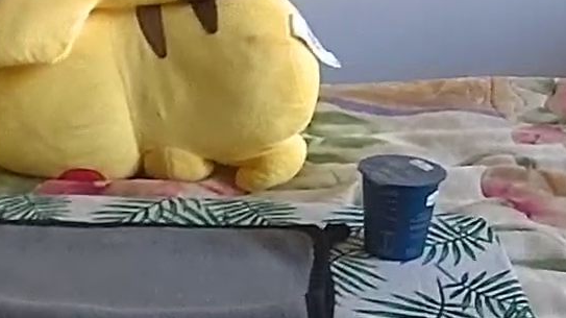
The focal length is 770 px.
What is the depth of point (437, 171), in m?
0.57
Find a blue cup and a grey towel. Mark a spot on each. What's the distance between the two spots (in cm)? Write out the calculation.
Blue cup: pixel (399, 186), depth ≈ 54.8 cm
Grey towel: pixel (29, 284), depth ≈ 52.3 cm
Gap across the image ≈ 27.1 cm
Depth gap = 54.8 − 52.3 = 2.5 cm
Straight-line distance = √(gap across the image² + depth gap²) = √(27.1² + 2.5²) = 27.2 cm
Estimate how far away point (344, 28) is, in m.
1.70
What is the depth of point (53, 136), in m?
0.76
